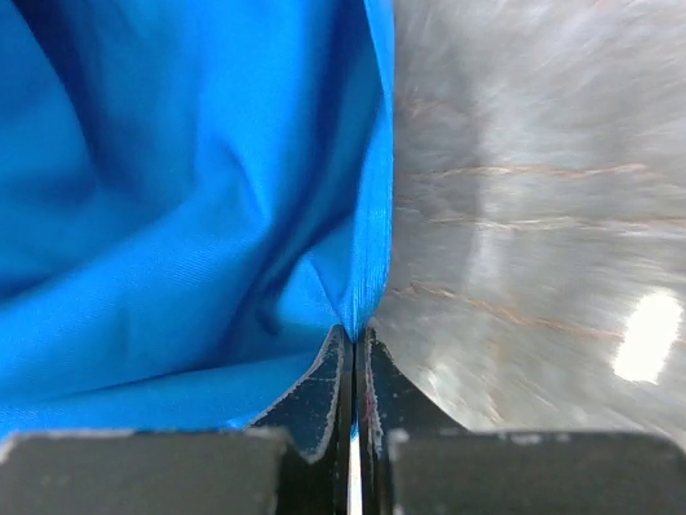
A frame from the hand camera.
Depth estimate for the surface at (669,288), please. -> 13.6 centimetres
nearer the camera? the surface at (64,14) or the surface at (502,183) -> the surface at (502,183)
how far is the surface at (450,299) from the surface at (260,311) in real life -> 6.8 centimetres
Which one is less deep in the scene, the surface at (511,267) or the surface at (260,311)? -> the surface at (511,267)
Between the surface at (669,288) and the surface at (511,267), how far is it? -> 4.3 centimetres
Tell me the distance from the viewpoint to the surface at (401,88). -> 16.2 centimetres
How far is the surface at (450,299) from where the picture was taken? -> 16.3 centimetres
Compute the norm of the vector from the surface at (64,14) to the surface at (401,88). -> 13.4 centimetres
